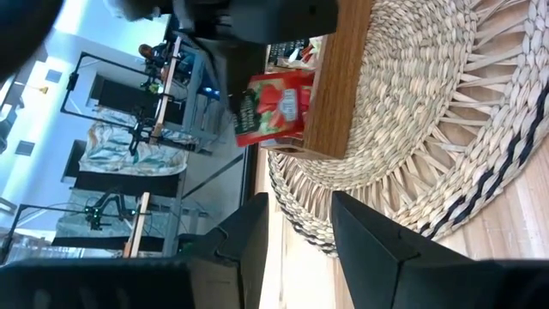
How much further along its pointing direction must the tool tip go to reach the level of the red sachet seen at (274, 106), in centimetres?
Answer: 17.7 centimetres
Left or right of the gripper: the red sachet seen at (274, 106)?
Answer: Left
